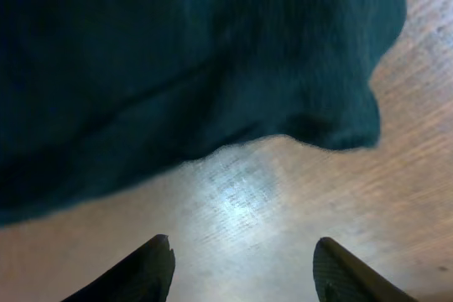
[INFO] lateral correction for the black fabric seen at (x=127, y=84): left
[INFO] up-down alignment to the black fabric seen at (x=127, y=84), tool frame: up 2 inches
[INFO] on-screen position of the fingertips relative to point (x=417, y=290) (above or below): above
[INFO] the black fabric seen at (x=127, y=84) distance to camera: 4 inches
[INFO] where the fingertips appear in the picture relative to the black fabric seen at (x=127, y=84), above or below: below
